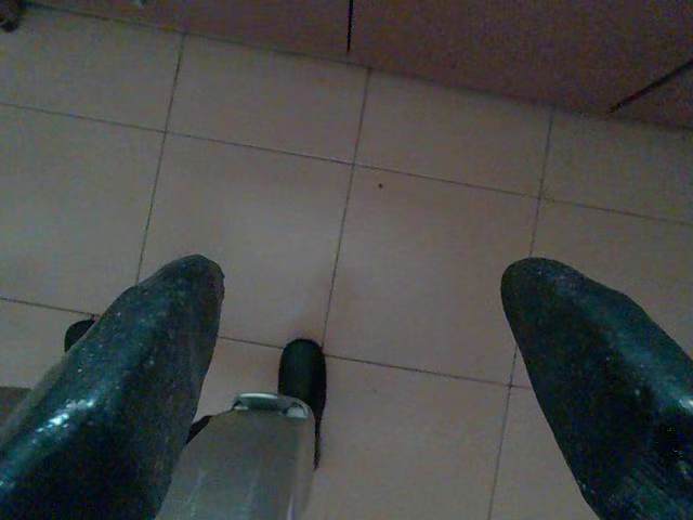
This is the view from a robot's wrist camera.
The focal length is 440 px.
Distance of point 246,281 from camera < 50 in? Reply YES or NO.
YES

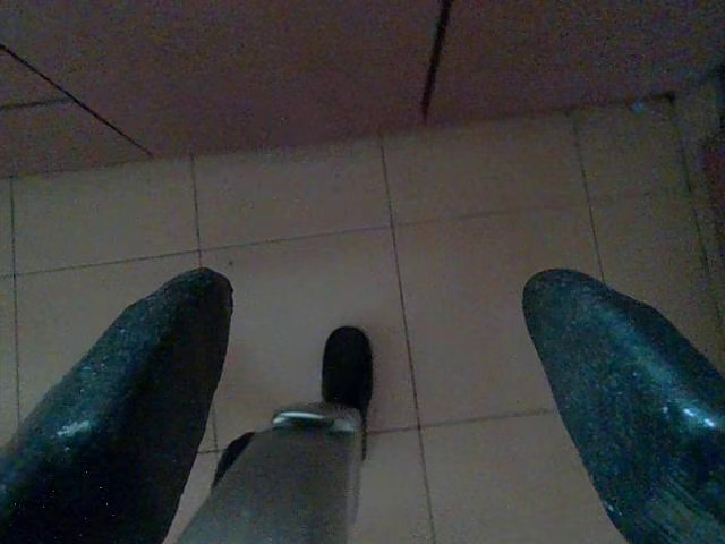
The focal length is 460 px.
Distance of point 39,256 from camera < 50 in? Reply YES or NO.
YES

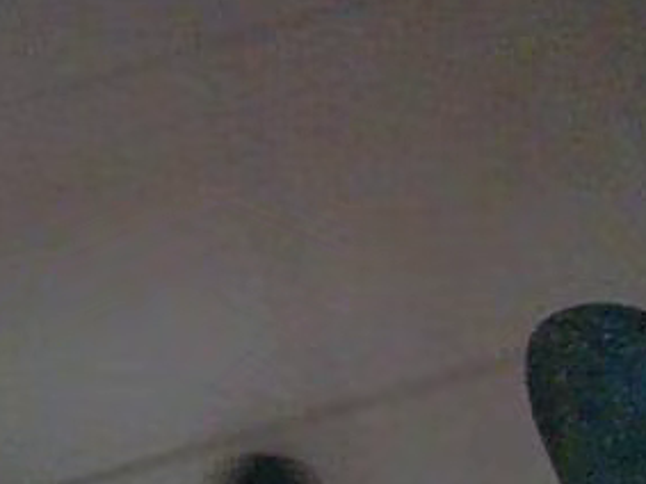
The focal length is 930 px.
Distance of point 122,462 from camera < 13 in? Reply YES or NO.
NO

